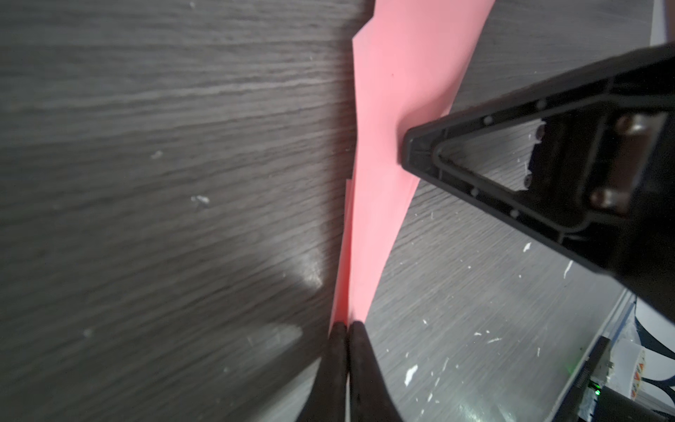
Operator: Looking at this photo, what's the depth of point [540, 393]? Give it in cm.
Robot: 23.8 centimeters
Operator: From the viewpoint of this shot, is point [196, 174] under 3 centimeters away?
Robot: No
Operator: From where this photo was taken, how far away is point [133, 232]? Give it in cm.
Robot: 6.2 centimeters
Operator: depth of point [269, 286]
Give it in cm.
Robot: 8.3 centimeters
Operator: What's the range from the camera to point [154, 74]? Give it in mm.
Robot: 60 millimeters
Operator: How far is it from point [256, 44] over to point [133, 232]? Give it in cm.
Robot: 6.0 centimeters
